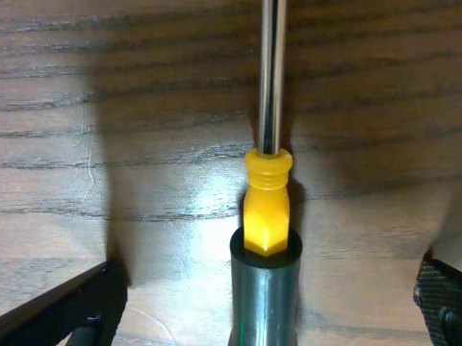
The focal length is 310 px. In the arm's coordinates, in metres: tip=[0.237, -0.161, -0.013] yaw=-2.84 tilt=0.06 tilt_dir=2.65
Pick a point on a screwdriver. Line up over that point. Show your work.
Screwdriver: at (265, 241)
Going straight down, the gripper lands at: (265, 286)
Offset right in the picture: about 0.000 m
Offset up in the picture: about 0.026 m
Picture right, in the arm's axes = (cos(yaw), sin(yaw)) = (cos(-2.84), sin(-2.84)) = (-0.955, -0.297)
Picture up, in the arm's axes = (-sin(yaw), cos(yaw)) = (0.297, -0.955)
Move = offset right * picture right + offset up * picture up = 0.000 * (-0.955, -0.297) + 0.026 * (0.297, -0.955) = (0.008, -0.025) m
New position = tip + move = (0.237, -0.161) + (0.008, -0.025) = (0.245, -0.186) m
Length of the move = sqrt(0.008^2 + (-0.025)^2) = 0.026 m
Lined up to begin with (within 0.02 m)? 0.026 >= 0.02, so no
